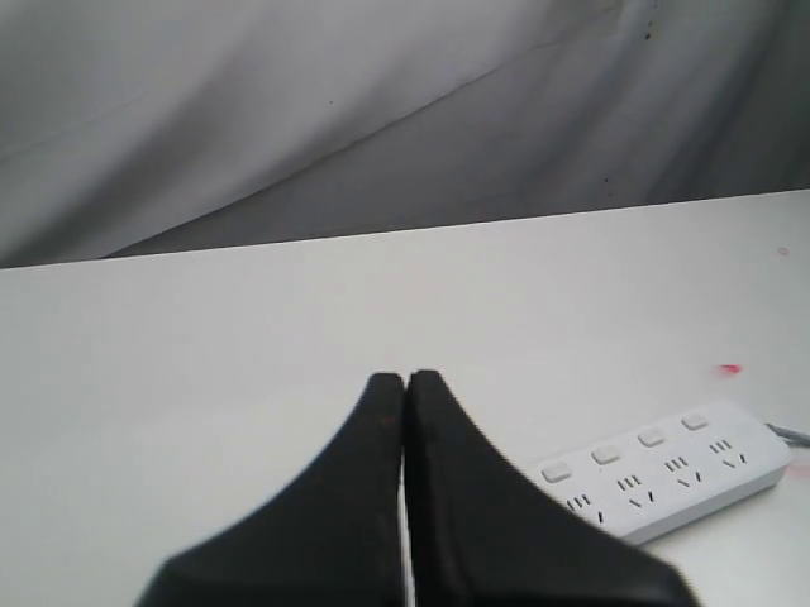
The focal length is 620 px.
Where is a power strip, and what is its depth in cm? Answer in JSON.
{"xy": [665, 474], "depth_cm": 43.7}
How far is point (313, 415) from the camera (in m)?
0.506
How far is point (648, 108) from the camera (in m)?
1.077
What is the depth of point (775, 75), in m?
1.114
